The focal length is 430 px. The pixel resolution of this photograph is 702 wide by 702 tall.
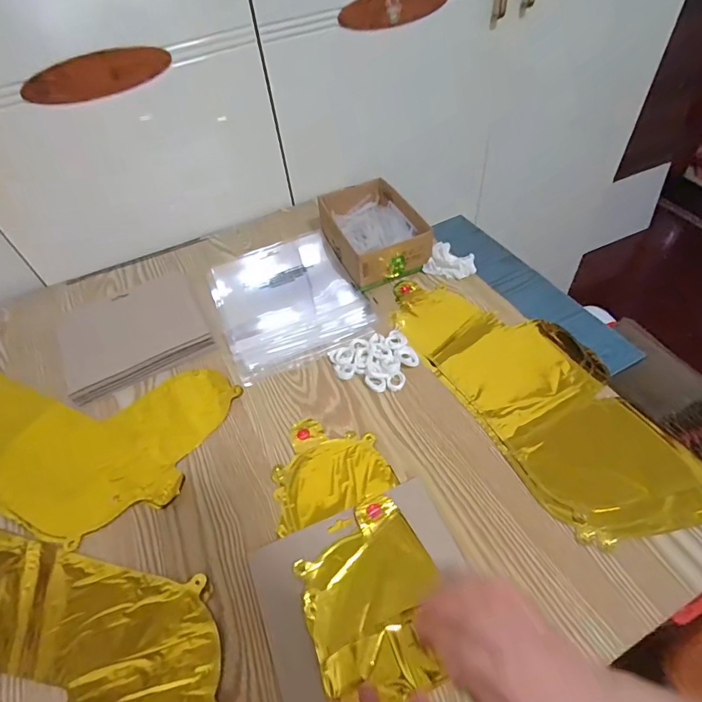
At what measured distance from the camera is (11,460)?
52.4 centimetres

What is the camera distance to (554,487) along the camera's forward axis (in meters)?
0.458

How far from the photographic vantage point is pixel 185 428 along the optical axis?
53.6 centimetres

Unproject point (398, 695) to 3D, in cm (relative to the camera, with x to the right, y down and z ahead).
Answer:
(3.8, 28.0, 35.2)

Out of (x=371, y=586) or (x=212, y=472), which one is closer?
(x=371, y=586)

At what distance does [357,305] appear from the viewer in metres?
0.658

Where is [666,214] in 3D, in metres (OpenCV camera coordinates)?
(1.432, -0.621, 1.963)

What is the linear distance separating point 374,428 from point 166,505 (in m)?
0.247

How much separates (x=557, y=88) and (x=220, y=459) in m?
1.279

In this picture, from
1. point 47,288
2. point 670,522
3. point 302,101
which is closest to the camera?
point 670,522

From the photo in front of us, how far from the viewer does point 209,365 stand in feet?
1.973

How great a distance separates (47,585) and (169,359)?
11.46 inches

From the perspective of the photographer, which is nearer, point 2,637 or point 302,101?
point 2,637

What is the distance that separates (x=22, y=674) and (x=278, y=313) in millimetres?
479

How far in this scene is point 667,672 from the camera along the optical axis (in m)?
0.630

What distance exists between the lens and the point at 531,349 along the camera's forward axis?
0.562 metres

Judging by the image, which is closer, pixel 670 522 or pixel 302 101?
pixel 670 522

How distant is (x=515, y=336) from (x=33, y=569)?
23.97 inches

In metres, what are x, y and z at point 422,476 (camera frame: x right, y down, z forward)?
(0.077, 0.137, 0.471)

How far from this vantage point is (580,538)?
0.422 m

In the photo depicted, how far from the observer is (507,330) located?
58.1cm

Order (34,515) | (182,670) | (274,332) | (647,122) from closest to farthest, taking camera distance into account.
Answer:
(182,670), (34,515), (274,332), (647,122)

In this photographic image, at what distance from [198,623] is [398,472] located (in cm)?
23.7
